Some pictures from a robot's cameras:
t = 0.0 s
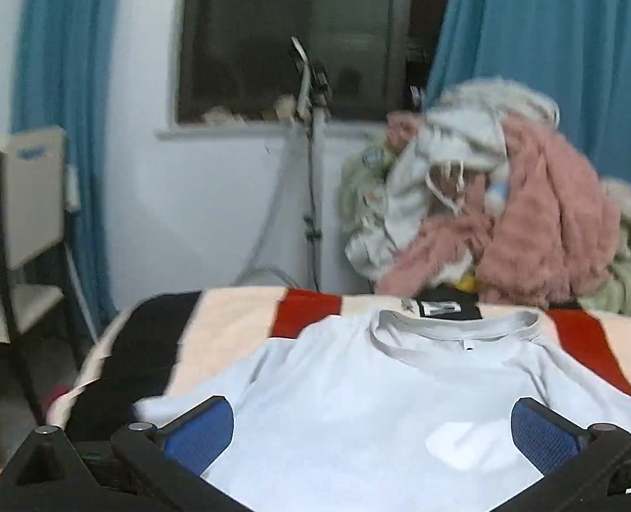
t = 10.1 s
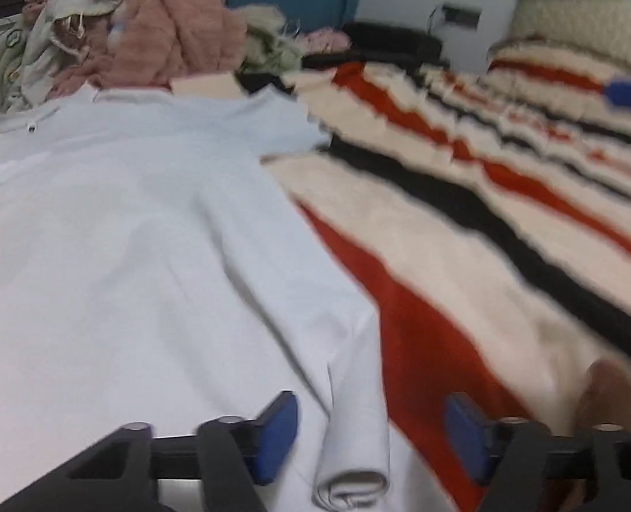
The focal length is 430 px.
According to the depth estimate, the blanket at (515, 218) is 422mm from the camera.
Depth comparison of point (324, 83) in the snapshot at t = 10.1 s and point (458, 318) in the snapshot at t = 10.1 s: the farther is point (324, 83) in the snapshot at t = 10.1 s.
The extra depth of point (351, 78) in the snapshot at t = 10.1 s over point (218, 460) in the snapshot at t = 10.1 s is 734mm.
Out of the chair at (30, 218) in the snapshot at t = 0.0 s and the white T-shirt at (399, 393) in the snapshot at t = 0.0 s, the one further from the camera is the chair.
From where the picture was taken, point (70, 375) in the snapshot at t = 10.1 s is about 188mm away.
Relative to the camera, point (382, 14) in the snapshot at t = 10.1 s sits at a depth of 1889mm.
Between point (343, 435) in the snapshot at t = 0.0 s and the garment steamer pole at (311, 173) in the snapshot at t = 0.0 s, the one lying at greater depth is the garment steamer pole at (311, 173) in the snapshot at t = 0.0 s.
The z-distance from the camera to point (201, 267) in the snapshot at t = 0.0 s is 1731mm.
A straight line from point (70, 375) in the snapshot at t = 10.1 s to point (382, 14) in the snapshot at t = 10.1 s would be 2155mm long.
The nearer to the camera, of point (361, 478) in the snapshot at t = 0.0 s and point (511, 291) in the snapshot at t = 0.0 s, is point (361, 478) in the snapshot at t = 0.0 s.
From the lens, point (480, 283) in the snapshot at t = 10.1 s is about 307mm away.
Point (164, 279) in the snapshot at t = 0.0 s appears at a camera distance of 1746mm.
